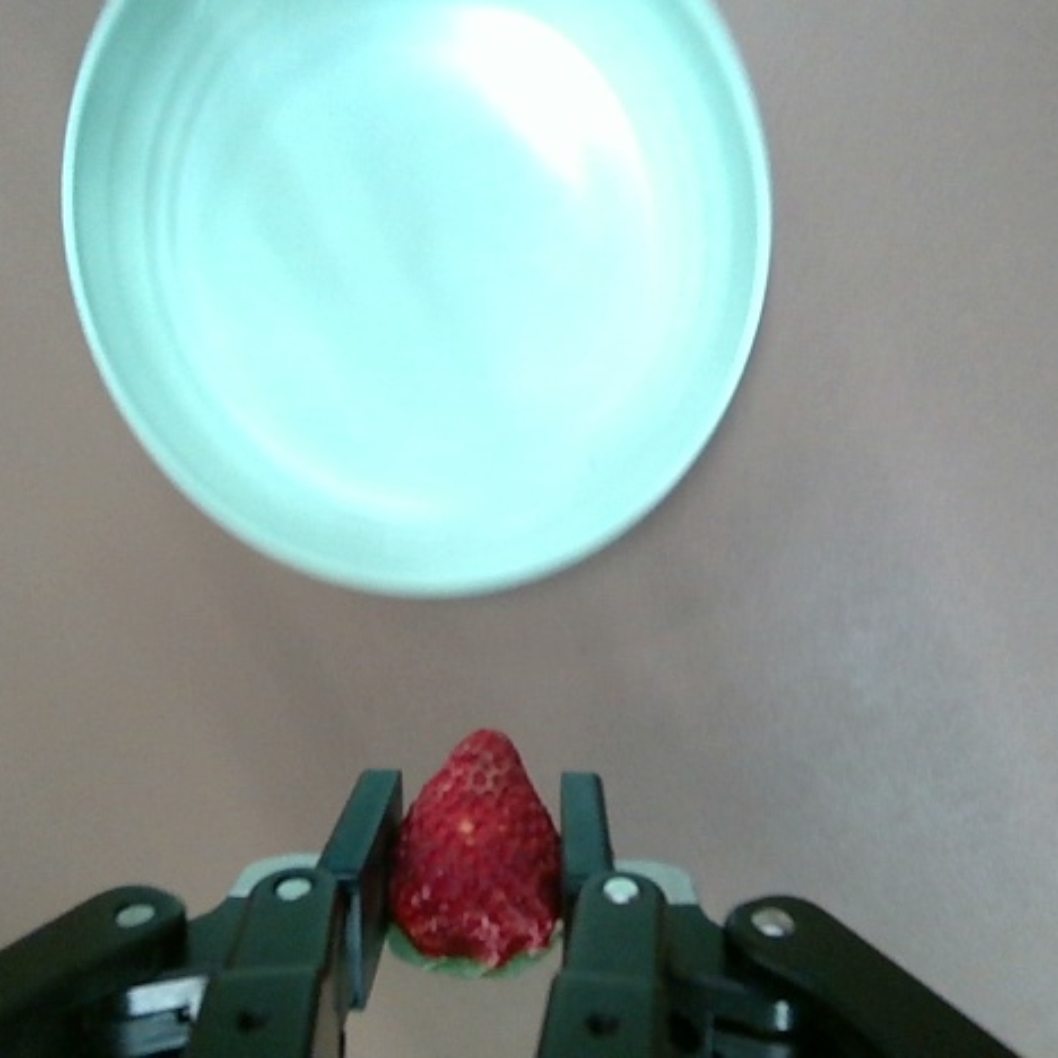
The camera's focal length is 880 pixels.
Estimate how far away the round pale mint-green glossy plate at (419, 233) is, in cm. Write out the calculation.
Real span ≈ 19.5 cm
Edges: (73, 283), (765, 283)
Span in the image = 765 − 73 = 692 px
Depth = focal length × real span / span in the image = 880 × 19.5 / 692 = 24.8 cm
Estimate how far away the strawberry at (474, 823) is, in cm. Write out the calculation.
Real span ≈ 3.6 cm
Edges: (474, 733), (474, 959)
Span in the image = 959 − 733 = 226 px
Depth = focal length × real span / span in the image = 880 × 3.6 / 226 = 14.0 cm
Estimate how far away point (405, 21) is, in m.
0.237
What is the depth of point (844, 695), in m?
0.290
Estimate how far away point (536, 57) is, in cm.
23.5
